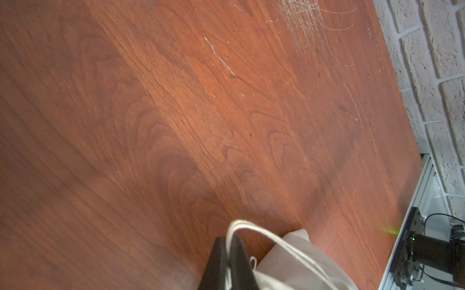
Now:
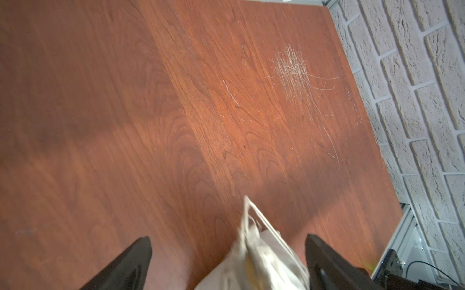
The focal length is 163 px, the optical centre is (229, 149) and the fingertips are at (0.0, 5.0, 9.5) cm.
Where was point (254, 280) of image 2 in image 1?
out of view
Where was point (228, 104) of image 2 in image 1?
[218, 75]
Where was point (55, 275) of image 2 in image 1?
out of view
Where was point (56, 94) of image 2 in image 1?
out of view
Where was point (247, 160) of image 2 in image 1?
[256, 151]
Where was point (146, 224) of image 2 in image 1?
[131, 283]
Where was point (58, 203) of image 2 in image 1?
out of view
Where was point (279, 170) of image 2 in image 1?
[298, 153]
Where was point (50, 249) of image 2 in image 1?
out of view
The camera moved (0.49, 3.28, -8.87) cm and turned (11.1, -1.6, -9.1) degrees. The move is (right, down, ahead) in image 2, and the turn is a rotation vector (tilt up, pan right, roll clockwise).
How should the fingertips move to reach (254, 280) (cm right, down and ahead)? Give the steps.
Same point in image 1: out of view, so can't triangulate
Depth ~ 19.4 cm
Right of the camera ~ 3.0 cm
Down from the camera ~ 14.6 cm
From the fingertips = (right, down, depth) - fingertips = (3.0, 14.6, 19.4) - (0.0, 5.0, 9.5) = (3.0, 9.6, 9.9) cm
Between the fingers? no
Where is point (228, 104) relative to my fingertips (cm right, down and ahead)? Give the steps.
Same point in image 1: (218, 75)
Lens distortion: small
Corrected for the turn = (218, 75) rotated by (-11.1, 1.6, 9.1) degrees = (232, 110)
Disparity in y = 110 - 104 = 6 px, too small to triangulate
Depth ~ 30.3 cm
Right of the camera ~ -0.2 cm
Down from the camera ~ -7.8 cm
From the fingertips = (right, down, depth) - fingertips = (-0.2, -7.8, 30.3) - (0.0, 5.0, 9.5) = (-0.2, -12.8, 20.8) cm
Between the fingers? no
